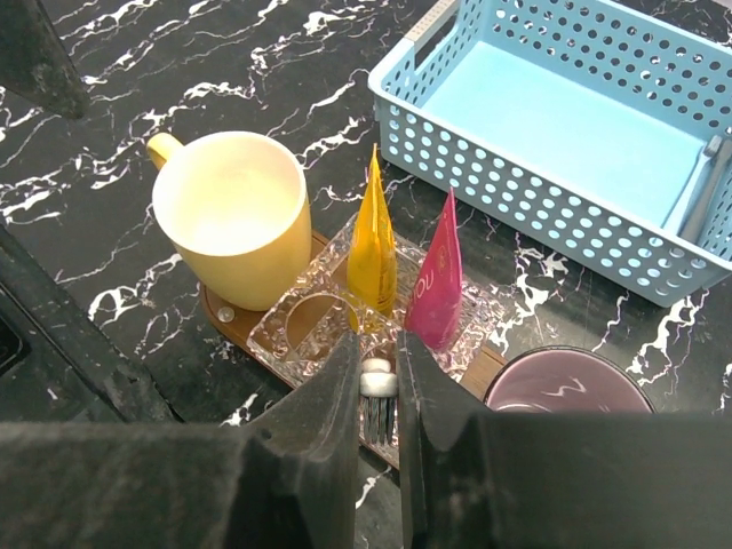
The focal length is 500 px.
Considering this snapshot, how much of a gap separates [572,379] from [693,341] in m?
0.181

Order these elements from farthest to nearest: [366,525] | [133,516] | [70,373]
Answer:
[70,373], [366,525], [133,516]

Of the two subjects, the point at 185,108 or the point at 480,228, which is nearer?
the point at 480,228

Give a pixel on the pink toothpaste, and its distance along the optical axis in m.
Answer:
(436, 275), 0.223 m

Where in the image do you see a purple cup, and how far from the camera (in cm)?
(569,383), 25.6 cm

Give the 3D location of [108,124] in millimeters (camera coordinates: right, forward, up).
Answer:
(-235, 462, 137)

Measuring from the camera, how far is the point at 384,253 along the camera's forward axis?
228 millimetres

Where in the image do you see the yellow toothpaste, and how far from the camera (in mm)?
[372, 246], 216 mm

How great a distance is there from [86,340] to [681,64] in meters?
0.533

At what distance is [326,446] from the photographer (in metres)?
0.068

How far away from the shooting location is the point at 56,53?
21.8 cm

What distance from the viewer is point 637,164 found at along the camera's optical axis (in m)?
0.439

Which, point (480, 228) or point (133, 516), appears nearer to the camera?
point (133, 516)

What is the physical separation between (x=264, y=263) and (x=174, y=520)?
0.793 ft

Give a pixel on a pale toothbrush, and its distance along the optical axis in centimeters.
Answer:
(378, 383), 12.1 centimeters

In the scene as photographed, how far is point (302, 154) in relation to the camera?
445 mm

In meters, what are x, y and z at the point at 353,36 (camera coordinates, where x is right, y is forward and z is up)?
(-0.012, 0.518, 0.248)

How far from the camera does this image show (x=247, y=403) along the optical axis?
345 mm

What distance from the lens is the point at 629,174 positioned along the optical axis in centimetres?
43.3

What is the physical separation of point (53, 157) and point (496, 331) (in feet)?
1.334

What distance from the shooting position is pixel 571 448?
32mm

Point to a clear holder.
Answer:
[302, 326]
